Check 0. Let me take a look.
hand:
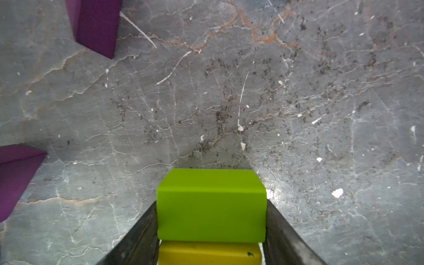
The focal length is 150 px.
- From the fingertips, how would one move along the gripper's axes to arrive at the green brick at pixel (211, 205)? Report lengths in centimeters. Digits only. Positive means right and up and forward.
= (+0.0, +1.7, -1.0)
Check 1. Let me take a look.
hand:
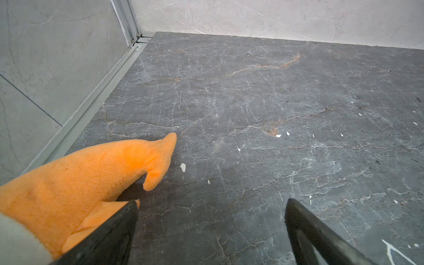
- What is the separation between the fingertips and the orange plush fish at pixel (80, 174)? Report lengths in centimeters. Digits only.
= 10.5
